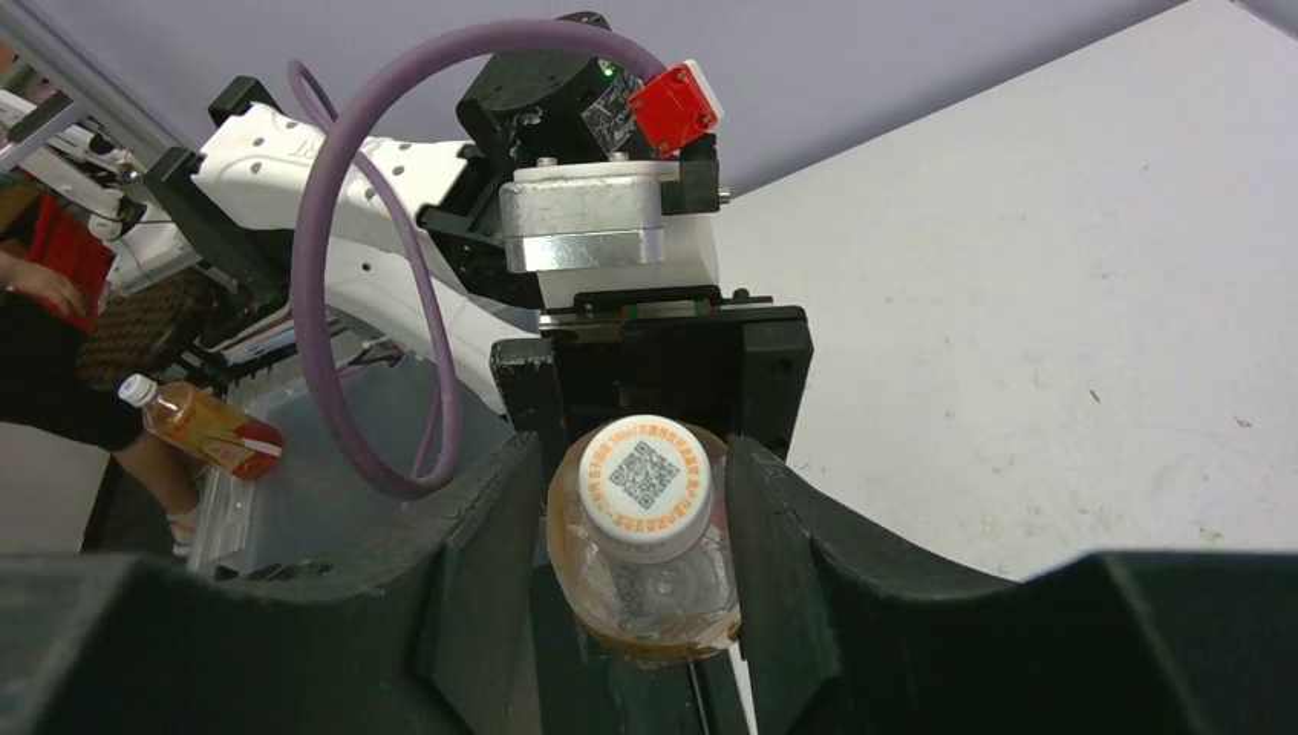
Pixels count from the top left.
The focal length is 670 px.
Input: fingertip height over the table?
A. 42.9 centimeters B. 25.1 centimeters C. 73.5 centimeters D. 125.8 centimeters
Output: A. 42.9 centimeters
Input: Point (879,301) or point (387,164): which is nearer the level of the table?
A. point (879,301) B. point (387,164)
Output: A. point (879,301)
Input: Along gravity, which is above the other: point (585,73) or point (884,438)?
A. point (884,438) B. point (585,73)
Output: B. point (585,73)
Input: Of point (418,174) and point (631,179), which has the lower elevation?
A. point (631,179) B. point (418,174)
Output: B. point (418,174)
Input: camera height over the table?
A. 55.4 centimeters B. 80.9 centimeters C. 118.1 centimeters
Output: A. 55.4 centimeters
